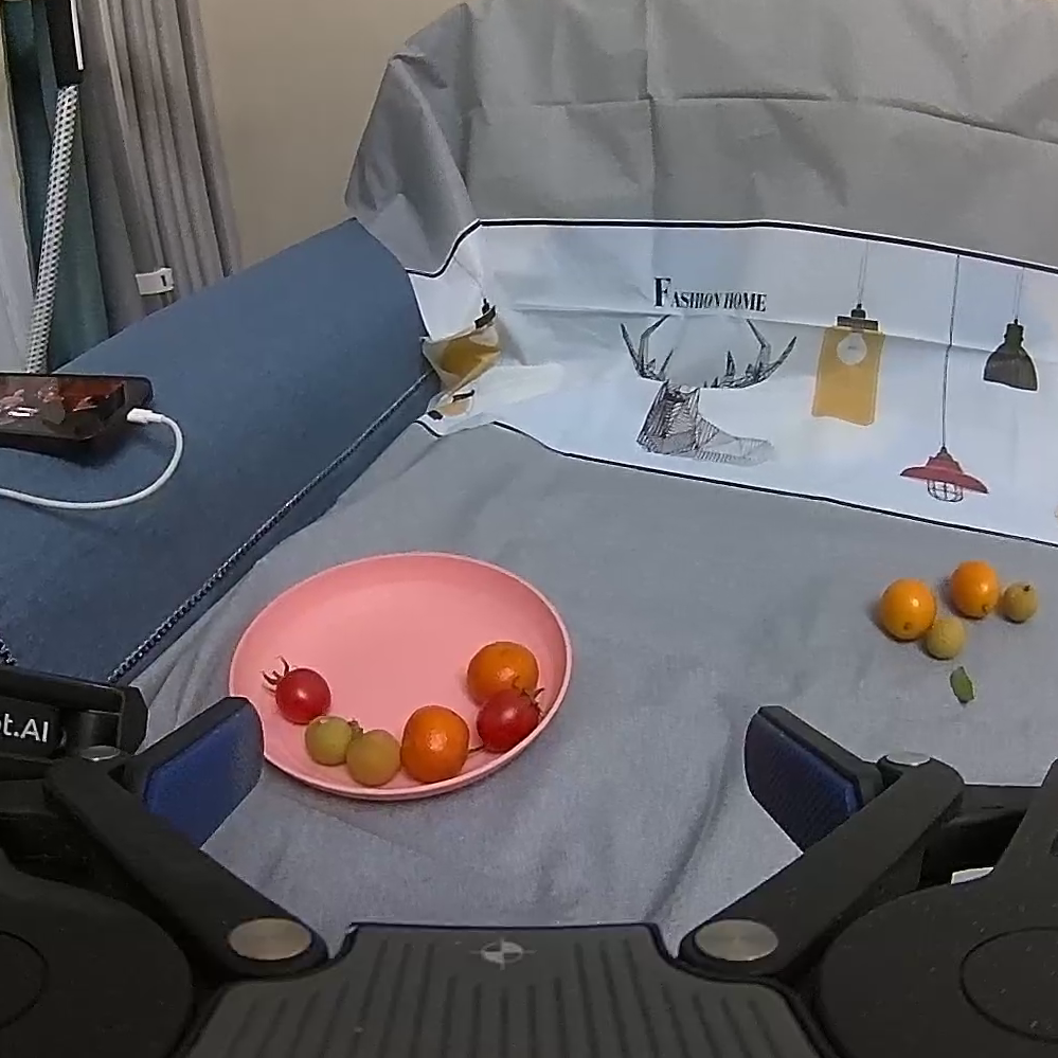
### If a hand at the photo's centre retreats from the yellow fruit @ column 1021, row 601, does it go left or right?
Left.

### Scanning this image right to left, as in Arabic, would you reach the yellow fruit @ column 1021, row 601 after or before the centre?
Before.

